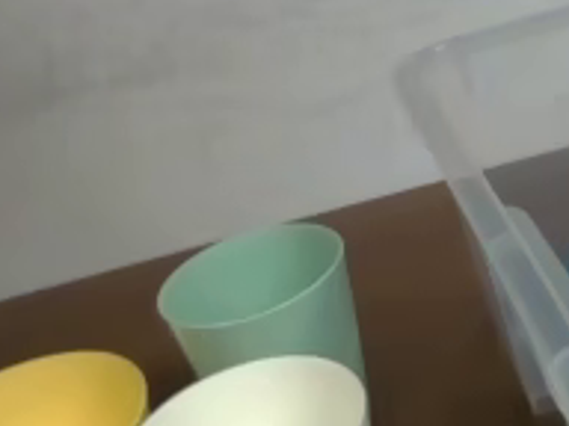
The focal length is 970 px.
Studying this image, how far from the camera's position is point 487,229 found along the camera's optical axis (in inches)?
9.69

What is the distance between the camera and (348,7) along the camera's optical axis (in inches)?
22.92

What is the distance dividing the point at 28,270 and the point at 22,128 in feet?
0.31

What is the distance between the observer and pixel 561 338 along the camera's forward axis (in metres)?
0.19

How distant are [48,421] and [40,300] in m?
0.20

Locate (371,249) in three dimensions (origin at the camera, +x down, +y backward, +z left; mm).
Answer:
(22, -561, -52)

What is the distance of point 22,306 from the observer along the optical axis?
25.11 inches

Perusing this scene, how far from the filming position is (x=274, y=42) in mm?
591

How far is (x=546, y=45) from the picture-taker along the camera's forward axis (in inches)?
15.58

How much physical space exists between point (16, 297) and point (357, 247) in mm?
236

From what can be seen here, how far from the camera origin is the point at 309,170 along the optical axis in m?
0.62

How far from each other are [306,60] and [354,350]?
0.862 ft

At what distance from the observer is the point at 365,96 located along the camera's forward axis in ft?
1.97

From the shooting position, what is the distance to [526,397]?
1.292ft

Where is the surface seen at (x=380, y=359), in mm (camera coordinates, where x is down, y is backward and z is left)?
(70, -457, -47)

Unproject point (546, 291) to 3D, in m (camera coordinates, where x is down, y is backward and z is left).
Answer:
(0.017, -0.208, -0.058)
